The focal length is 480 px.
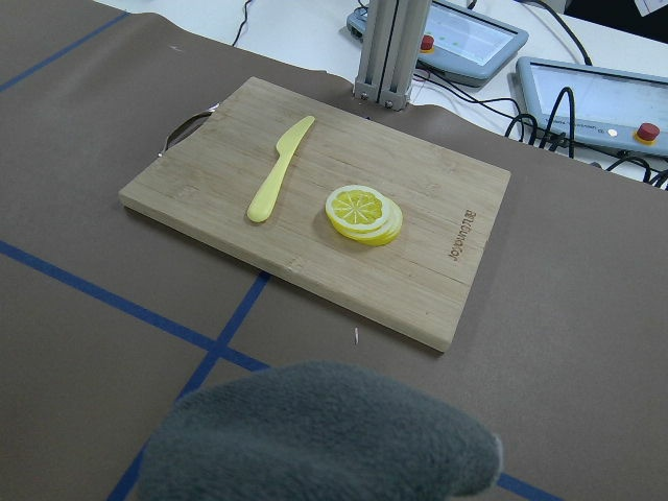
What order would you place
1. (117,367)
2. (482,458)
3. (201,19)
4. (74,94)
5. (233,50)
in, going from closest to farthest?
(482,458) < (117,367) < (74,94) < (233,50) < (201,19)

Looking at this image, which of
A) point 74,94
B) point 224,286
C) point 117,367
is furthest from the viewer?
point 74,94

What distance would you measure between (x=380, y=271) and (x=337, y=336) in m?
0.07

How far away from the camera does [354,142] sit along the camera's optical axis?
0.53 m

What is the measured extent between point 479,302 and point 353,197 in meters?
0.15

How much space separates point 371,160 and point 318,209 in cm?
9.5

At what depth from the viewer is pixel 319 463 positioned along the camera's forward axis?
15.4cm

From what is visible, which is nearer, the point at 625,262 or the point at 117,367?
the point at 117,367

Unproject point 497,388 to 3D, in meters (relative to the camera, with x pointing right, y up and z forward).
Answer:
(0.127, -0.110, 0.379)

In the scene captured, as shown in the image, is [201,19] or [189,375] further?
[201,19]

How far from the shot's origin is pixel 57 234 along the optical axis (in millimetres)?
429

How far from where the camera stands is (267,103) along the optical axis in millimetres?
558

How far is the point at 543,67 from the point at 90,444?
35.00 inches

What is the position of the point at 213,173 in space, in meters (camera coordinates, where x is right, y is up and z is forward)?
(-0.120, 0.074, 0.476)

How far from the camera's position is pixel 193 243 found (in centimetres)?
43.8

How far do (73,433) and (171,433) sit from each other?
0.20 metres

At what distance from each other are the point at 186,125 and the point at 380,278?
29.0 cm

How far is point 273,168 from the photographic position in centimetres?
48.2

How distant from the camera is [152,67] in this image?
607 millimetres

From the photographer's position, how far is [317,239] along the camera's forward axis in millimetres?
435

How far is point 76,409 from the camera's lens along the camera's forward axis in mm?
336

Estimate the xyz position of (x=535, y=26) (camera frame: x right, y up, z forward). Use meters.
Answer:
(0.425, 0.471, 1.021)
